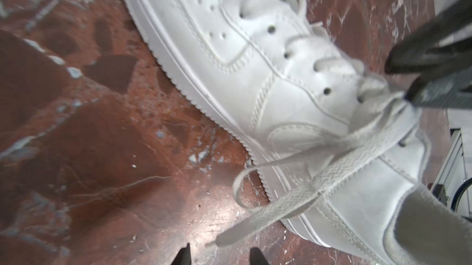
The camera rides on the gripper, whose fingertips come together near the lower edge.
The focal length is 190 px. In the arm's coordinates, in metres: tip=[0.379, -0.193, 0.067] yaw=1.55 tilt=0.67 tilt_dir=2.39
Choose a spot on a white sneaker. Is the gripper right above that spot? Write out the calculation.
White sneaker: at (257, 65)
Going straight down, the gripper lands at: (183, 223)
Gap right in the image ≈ 0.016 m
Gap up in the image ≈ 0.091 m
Image right, in the arm's axes = (cos(yaw), sin(yaw)) = (cos(1.55), sin(1.55)) = (0.021, 1.000)
Image up, in the arm's axes = (-sin(yaw), cos(yaw)) = (-1.000, 0.021)
Move = gap right × image right + gap up × image up = 0.016 × (0.021, 1.000) + 0.091 × (-1.000, 0.021) = (-0.091, 0.018) m
Goal = tip + move = (0.379, -0.193) + (-0.091, 0.018) = (0.288, -0.175) m
Length of the move = √((-0.091)² + 0.018²) = 0.093 m
Lined up (within 0.02 m)? 0.093 ≥ 0.02, so no
